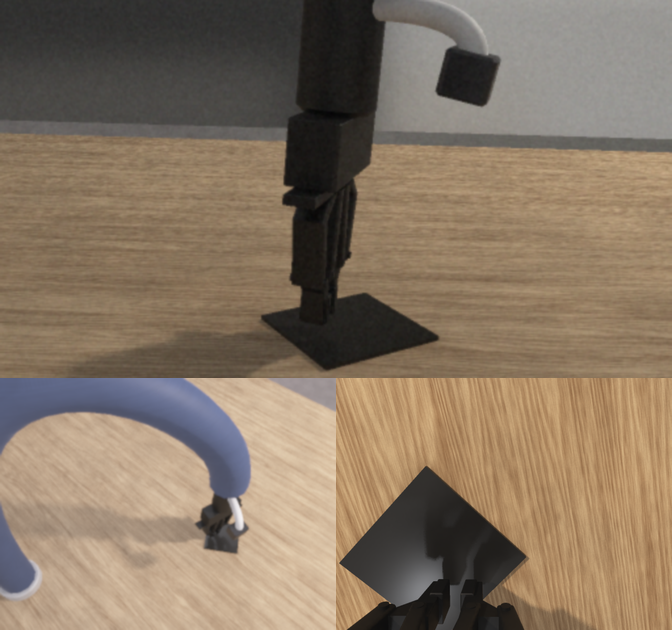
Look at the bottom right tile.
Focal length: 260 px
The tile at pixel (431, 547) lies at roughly 149mm from the camera.
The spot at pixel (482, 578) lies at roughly 153mm from the camera.
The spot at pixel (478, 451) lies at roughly 141mm from the camera.
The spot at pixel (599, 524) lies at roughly 152mm from the camera.
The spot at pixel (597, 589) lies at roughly 160mm from the camera.
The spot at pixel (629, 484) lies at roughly 147mm from the camera.
